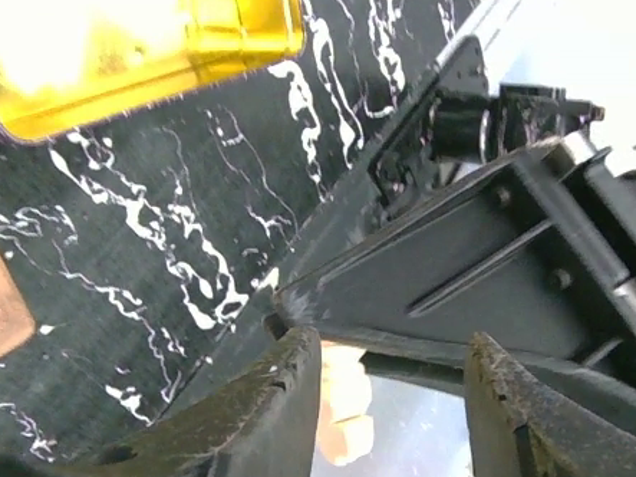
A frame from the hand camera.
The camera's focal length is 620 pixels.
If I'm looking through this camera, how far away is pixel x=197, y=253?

38.9 cm from the camera.

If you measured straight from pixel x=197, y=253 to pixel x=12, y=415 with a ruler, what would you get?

Roughly 12.9 cm.

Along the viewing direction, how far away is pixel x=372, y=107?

Roughly 49.8 cm.

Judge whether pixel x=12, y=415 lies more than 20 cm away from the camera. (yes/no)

Yes.

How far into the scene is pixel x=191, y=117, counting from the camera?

The depth is 36.8 cm.

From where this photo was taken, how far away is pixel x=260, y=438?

Roughly 8.5 cm.

